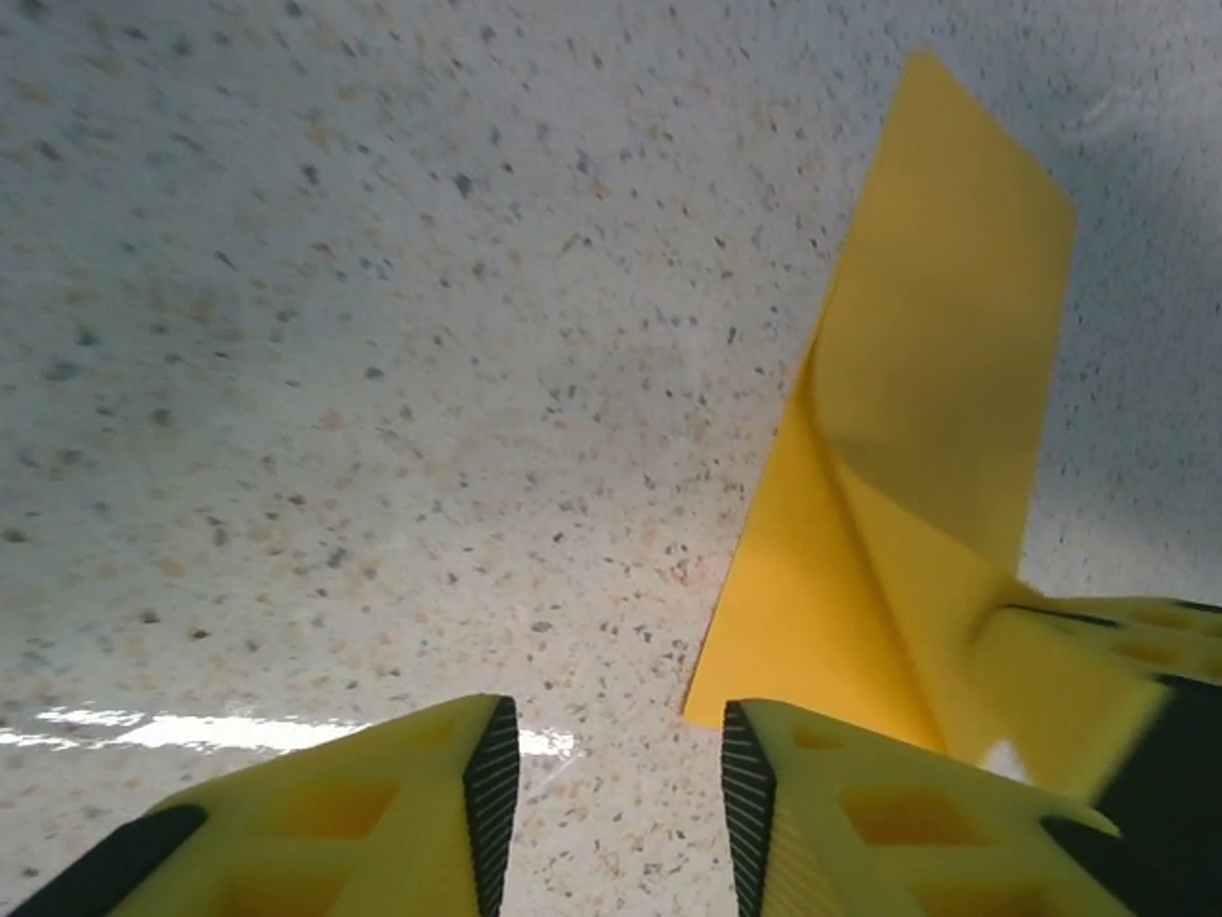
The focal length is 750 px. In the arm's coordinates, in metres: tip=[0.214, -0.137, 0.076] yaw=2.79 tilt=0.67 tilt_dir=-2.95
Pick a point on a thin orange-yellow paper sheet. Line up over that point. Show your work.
Thin orange-yellow paper sheet: pixel (881, 543)
Going straight down, the gripper lands at: (434, 587)
Error right in the image ≈ 0.108 m
Error up in the image ≈ -0.001 m
Image right, in the arm's axes = (cos(yaw), sin(yaw)) = (cos(2.79), sin(2.79)) = (-0.939, 0.344)
Image up, in the arm's axes = (-sin(yaw), cos(yaw)) = (-0.344, -0.939)
Move = error right × image right + error up × image up = 0.108 × (-0.939, 0.344) + (-0.001) × (-0.344, -0.939) = (-0.101, 0.038) m
New position = tip + move = (0.214, -0.137) + (-0.101, 0.038) = (0.113, -0.099) m
Distance to move = √((-0.101)² + 0.038²) = 0.108 m
Already lined up (within 0.02 m)? 0.108 ≥ 0.02, so no
